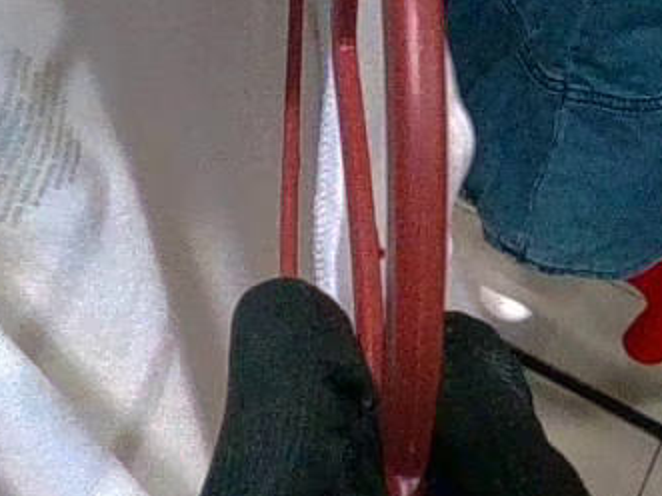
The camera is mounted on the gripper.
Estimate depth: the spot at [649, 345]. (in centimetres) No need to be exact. Approx. 76 centimetres.
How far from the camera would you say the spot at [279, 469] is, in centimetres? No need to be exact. Approx. 6 centimetres.
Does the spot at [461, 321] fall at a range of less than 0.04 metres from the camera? No.
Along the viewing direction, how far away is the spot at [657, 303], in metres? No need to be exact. Approx. 0.74 metres.
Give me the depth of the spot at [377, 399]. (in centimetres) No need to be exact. Approx. 7 centimetres.
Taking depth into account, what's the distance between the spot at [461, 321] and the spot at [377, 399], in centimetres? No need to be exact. Approx. 2 centimetres.
